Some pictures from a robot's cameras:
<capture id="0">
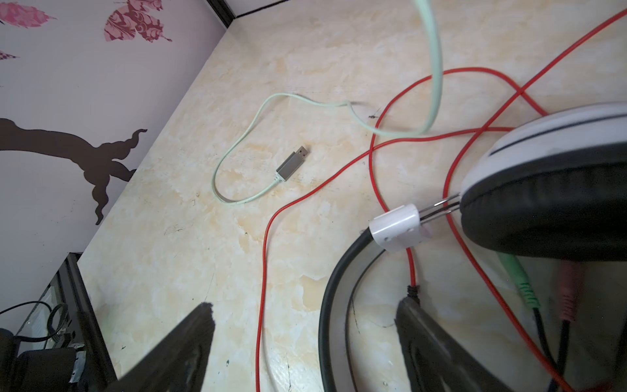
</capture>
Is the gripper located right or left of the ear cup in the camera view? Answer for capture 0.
left
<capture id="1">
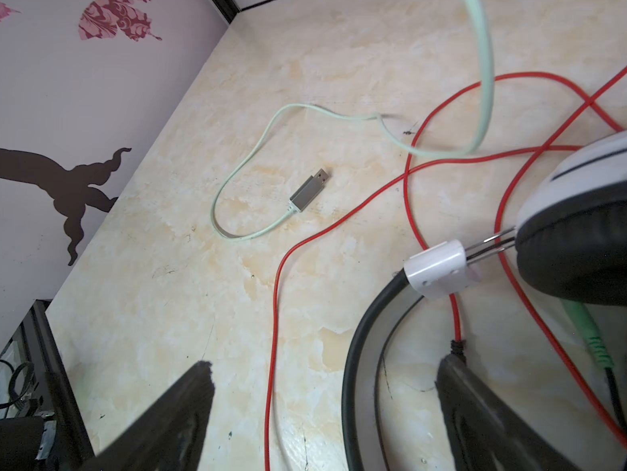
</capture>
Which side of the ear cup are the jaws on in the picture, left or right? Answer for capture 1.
left
